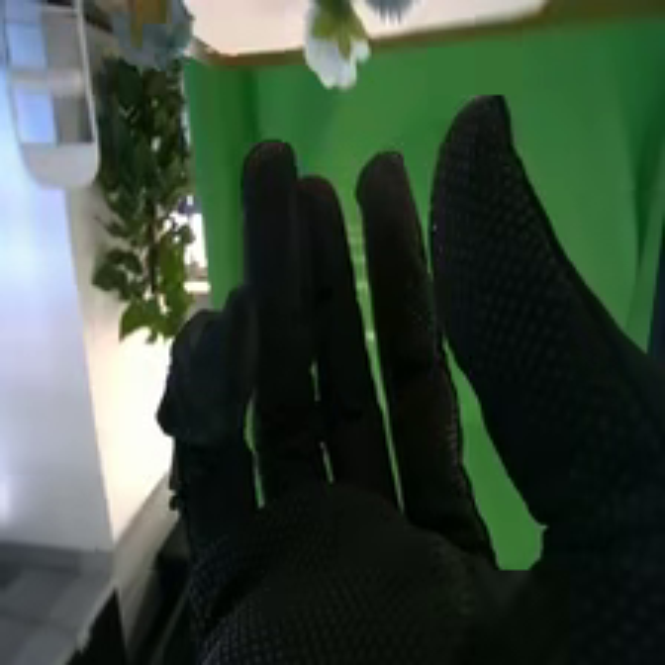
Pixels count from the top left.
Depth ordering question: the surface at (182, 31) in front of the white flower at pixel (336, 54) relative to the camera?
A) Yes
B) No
A) Yes
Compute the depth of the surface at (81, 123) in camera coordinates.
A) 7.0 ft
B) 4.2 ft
A) 7.0 ft
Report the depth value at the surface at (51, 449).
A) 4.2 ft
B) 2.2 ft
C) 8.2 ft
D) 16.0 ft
C) 8.2 ft
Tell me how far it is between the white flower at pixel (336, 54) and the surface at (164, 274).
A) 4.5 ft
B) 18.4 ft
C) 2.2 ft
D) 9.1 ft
D) 9.1 ft
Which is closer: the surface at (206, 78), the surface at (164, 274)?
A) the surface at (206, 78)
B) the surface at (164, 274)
A) the surface at (206, 78)
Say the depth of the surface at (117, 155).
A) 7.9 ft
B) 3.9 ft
A) 7.9 ft
